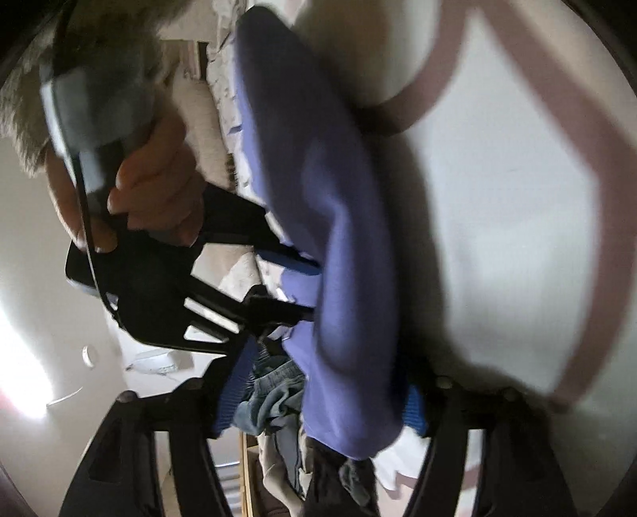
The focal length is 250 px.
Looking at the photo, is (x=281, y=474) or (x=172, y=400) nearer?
(x=172, y=400)

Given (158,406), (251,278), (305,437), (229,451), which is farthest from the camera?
(229,451)

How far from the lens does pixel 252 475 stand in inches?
27.23

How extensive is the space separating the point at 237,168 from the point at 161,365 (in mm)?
1039

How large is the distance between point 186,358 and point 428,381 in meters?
1.405

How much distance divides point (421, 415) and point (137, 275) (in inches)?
5.17

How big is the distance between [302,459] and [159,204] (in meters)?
0.406

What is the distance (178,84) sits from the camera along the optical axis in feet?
3.310

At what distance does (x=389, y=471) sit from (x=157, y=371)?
1.328 metres

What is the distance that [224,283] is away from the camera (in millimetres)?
908

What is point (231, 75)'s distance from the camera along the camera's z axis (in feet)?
1.634

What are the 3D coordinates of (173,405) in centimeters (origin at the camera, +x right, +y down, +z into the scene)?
(-4.7, 4.4, 6.1)

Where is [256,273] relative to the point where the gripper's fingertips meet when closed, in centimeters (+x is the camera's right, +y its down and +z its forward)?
(-21.4, -3.3, 72.9)

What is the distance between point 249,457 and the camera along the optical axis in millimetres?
822

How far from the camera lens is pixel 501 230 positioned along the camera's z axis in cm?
4.6

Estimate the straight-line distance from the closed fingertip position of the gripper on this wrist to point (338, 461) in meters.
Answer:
0.203

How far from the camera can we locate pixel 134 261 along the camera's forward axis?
0.312 ft

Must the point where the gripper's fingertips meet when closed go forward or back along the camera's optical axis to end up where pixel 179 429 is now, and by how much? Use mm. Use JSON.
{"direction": "back", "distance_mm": 79}

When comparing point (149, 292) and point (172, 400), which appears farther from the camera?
point (149, 292)

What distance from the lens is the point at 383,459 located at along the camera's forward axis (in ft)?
0.517

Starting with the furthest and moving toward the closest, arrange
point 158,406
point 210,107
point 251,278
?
point 210,107
point 251,278
point 158,406

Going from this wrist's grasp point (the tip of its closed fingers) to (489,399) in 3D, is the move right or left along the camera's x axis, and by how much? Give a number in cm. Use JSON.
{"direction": "right", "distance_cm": 5.6}

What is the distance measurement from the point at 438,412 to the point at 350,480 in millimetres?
233

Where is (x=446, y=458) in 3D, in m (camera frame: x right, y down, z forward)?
(0.030, 0.043, 0.038)

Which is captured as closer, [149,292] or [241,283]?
[149,292]

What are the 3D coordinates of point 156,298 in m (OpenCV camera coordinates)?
(-0.089, 0.015, 0.115)

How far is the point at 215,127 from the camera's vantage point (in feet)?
3.300
